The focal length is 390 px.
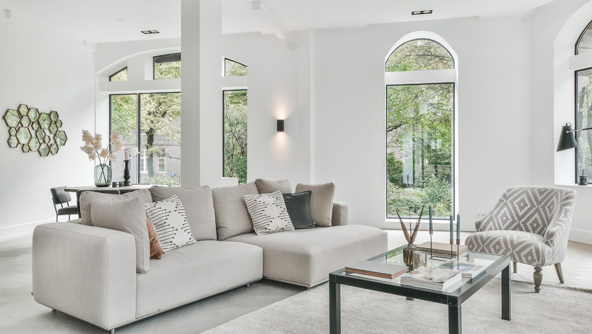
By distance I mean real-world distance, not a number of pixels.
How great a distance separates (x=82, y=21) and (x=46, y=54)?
91 centimetres

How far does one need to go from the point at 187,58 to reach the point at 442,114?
155 inches

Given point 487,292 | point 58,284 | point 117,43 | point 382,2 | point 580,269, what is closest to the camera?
point 58,284

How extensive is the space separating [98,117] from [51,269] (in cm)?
555

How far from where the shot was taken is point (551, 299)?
2873mm

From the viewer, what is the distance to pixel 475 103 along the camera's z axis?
5.78 meters

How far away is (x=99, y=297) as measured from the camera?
220 cm

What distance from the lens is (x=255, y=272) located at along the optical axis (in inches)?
124

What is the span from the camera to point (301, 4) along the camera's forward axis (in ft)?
16.9

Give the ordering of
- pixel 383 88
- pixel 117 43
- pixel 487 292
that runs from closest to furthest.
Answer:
pixel 487 292 < pixel 383 88 < pixel 117 43

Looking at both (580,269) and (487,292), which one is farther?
(580,269)

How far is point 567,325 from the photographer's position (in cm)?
240

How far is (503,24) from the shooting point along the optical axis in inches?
223

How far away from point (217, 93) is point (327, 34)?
251 cm

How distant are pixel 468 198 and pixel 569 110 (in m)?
1.76

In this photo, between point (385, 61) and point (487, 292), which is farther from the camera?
point (385, 61)

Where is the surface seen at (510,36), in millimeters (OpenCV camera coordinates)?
(3077, -1863, 5633)

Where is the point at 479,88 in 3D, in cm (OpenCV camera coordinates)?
(269, -115, 576)

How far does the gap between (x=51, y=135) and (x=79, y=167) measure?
79cm

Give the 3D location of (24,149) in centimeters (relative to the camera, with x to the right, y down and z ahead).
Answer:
(-401, -25, 581)

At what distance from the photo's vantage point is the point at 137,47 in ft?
23.2

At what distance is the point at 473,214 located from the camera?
19.0ft

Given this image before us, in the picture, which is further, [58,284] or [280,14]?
[280,14]
